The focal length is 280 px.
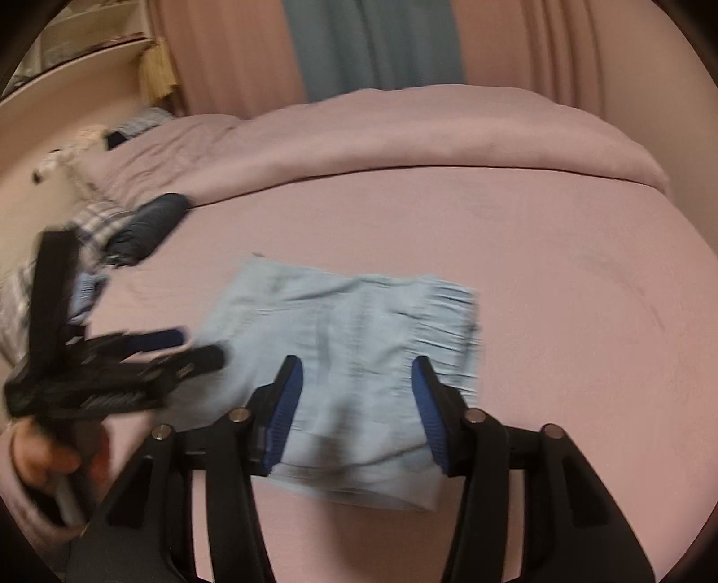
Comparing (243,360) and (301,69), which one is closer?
(243,360)

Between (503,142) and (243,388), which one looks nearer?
(243,388)

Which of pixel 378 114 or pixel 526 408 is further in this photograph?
pixel 378 114

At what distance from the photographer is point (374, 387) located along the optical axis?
17.2 cm

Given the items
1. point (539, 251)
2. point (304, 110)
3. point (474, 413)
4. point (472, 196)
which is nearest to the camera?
point (474, 413)

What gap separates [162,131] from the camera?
2.516ft

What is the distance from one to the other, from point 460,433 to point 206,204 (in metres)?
0.707

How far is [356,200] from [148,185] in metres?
0.769

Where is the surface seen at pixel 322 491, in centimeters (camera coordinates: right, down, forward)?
(-2.1, 11.7, 13.2)

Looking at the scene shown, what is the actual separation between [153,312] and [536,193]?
1.910ft

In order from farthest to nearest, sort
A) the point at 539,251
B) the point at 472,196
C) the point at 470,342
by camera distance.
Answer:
the point at 472,196, the point at 539,251, the point at 470,342

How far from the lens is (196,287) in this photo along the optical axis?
34.6 cm

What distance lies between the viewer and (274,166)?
0.488 metres

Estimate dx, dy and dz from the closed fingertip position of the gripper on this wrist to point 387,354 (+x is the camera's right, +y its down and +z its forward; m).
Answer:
(0.019, 0.005, 0.054)

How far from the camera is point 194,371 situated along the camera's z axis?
17.6 centimetres

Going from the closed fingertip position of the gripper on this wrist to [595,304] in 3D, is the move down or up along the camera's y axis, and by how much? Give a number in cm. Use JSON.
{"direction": "up", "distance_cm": 2.7}

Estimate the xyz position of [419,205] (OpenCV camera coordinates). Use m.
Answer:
(0.081, -0.116, 0.344)

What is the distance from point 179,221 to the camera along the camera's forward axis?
0.558 m

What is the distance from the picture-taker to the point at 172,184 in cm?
61.3

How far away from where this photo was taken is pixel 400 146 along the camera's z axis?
1.348 ft

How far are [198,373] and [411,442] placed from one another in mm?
159

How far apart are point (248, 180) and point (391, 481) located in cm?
57.3

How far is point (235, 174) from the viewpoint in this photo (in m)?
0.519

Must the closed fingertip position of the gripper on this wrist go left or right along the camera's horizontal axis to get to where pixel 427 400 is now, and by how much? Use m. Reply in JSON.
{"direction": "right", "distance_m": 0.025}

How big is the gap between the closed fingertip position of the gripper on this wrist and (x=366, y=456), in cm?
5.8

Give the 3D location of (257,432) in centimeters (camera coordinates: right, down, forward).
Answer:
(-3.1, 4.3, 7.4)

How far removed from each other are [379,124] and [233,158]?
1.195 ft
